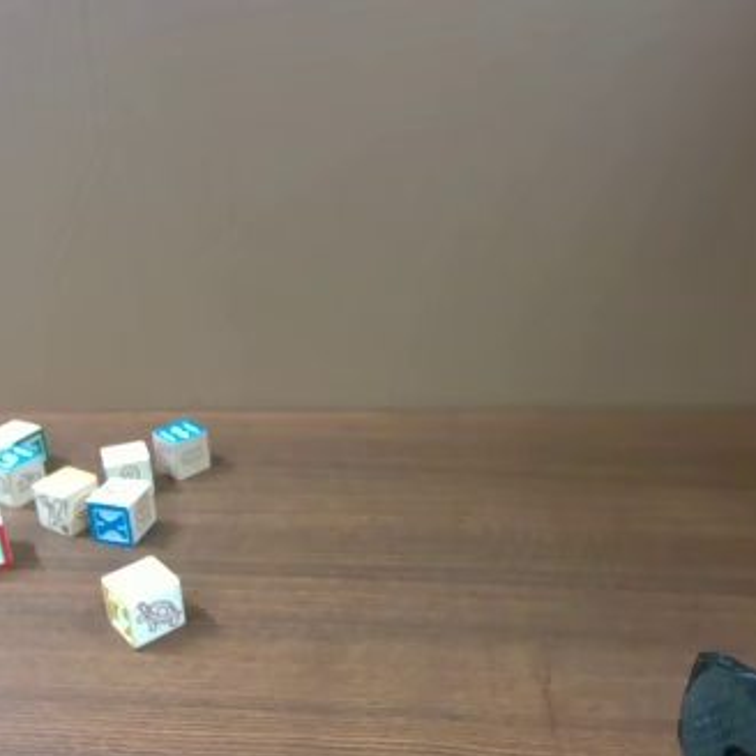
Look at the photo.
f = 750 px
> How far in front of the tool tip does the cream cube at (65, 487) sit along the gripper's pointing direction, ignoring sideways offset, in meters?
Estimated 0.337 m.
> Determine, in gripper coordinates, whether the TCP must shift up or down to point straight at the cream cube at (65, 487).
You'd move down.
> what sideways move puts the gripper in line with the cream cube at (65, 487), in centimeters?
It's 16.4 cm to the left.
